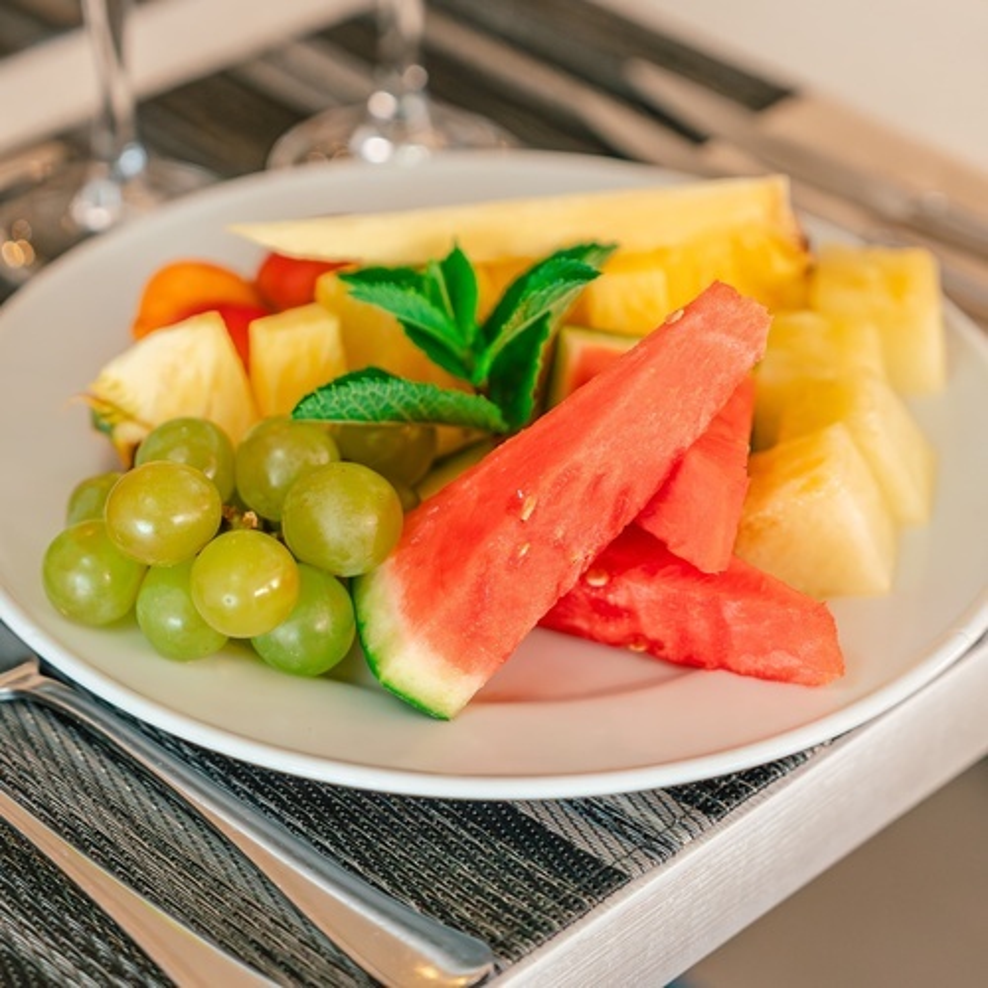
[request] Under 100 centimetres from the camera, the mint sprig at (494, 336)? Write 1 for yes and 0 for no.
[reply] 1
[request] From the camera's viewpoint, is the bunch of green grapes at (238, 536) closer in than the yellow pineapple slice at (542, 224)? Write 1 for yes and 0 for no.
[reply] 1
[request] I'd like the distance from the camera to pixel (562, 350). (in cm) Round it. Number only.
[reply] 69
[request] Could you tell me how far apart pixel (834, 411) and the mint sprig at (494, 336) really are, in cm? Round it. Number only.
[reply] 9
